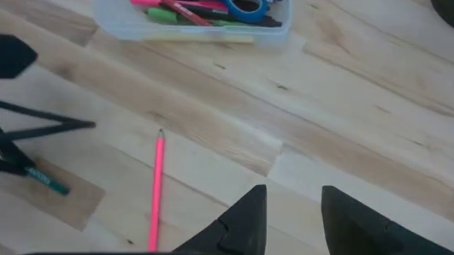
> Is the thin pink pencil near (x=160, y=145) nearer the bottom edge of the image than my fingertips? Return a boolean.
False.
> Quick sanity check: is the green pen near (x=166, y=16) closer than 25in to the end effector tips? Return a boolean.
True
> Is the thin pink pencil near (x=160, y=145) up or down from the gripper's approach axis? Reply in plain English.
It's down.
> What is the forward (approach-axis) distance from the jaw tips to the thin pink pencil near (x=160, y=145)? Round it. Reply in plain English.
About 8in.
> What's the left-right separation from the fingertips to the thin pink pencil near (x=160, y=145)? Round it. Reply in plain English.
Maybe 5in left.
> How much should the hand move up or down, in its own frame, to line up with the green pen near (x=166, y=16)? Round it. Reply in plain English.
It's 3in up.
